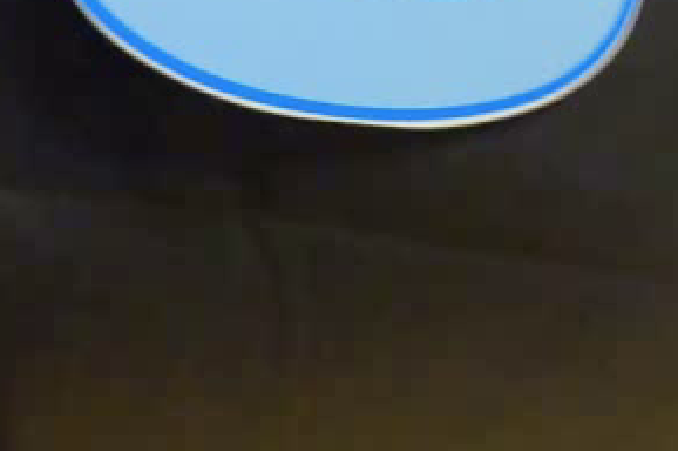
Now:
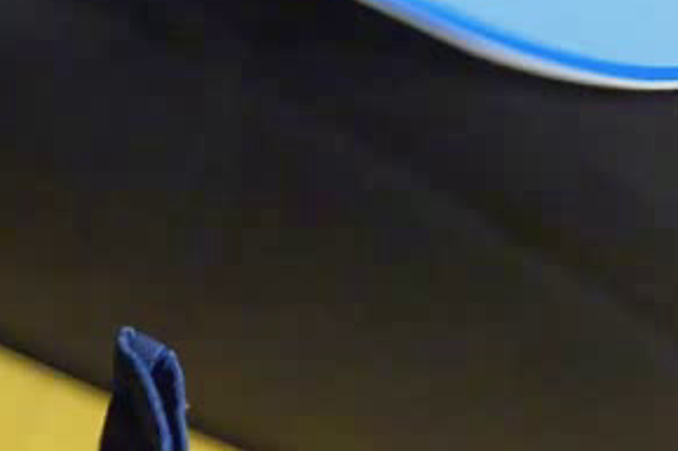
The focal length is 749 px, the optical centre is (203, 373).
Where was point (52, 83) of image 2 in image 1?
[83, 263]
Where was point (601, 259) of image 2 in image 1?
[572, 248]
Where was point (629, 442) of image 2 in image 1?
[661, 379]
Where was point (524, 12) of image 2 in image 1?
[431, 83]
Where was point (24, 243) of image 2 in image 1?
[106, 398]
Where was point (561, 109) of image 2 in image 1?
[491, 147]
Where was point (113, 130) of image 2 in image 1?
[149, 285]
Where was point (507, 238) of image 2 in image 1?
[493, 260]
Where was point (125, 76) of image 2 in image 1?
[142, 240]
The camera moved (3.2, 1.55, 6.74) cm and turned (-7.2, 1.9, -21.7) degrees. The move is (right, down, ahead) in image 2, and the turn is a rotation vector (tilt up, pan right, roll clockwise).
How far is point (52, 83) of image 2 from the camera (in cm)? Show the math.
Same point in image 1: (83, 263)
Lens distortion: too large to triangulate
Depth by eye ≈ 33.0 cm
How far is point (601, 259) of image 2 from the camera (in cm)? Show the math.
Same point in image 1: (572, 248)
Lens distortion: too large to triangulate
Depth by eye ≈ 33.2 cm
